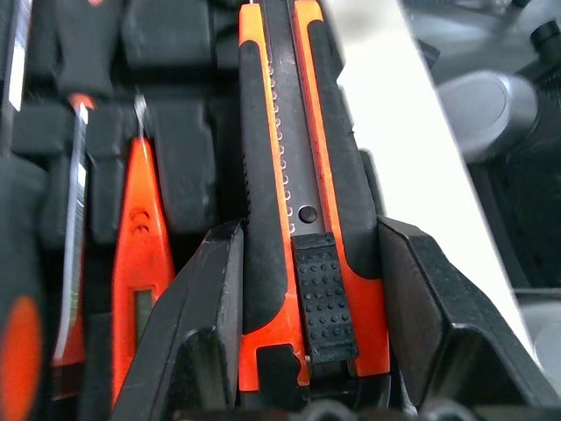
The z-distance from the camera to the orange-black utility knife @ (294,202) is 10.7 cm.
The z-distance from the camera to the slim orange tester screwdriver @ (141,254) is 10.3 cm.
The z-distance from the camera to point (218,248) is 8.7 cm.
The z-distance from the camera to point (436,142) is 16.4 cm.
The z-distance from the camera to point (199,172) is 11.1 cm.
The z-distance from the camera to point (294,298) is 9.0 cm.
